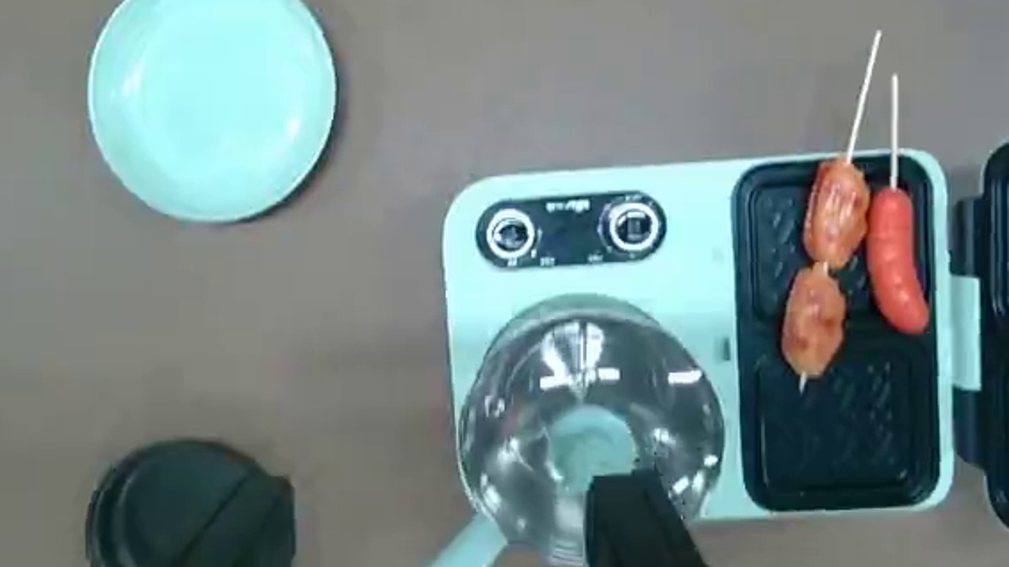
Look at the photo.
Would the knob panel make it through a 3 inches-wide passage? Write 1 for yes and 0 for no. 1
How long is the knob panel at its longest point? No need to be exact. 5 inches
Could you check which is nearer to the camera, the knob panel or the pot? the pot
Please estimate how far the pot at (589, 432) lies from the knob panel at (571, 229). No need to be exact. 6 inches
